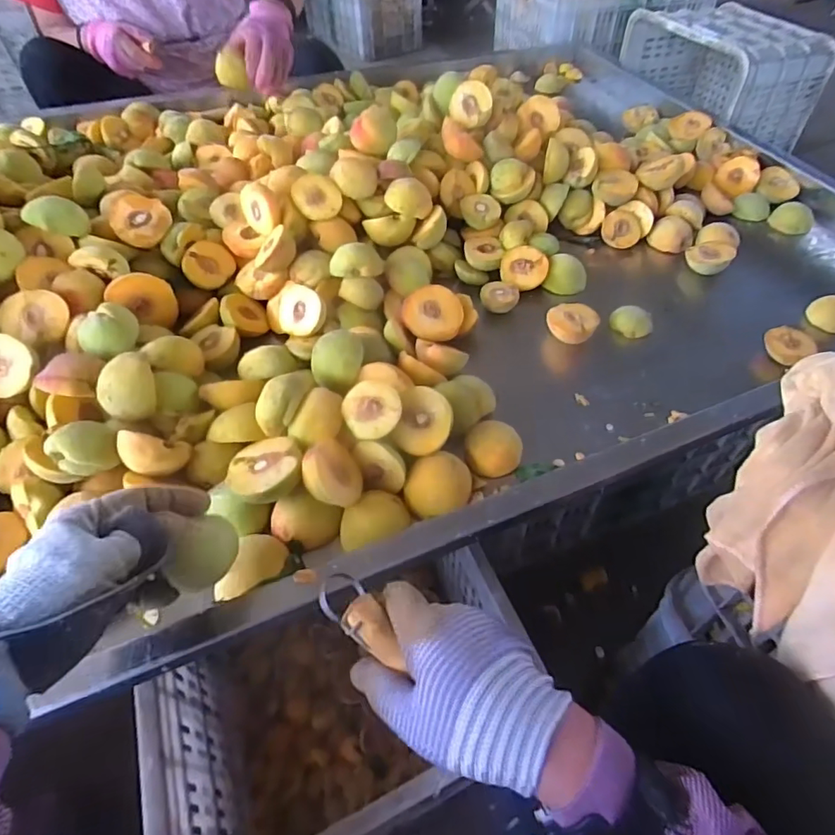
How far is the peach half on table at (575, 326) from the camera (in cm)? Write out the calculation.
Edge pixels: (545, 322), (600, 322)
True size ≈ 6.7 cm
Apparent size = 600 - 545 = 55 px
Focal length ≈ 530 px
Distance from the camera = focal length · true size / apparent size = 530 · 6.7 / 55 = 64.6 cm
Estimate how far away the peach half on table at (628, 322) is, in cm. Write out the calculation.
Edge pixels: (608, 322), (652, 322)
True size ≈ 5.6 cm
Apparent size = 652 - 608 = 44 px
Distance from the camera = focal length · true size / apparent size = 530 · 5.6 / 44 = 67.5 cm
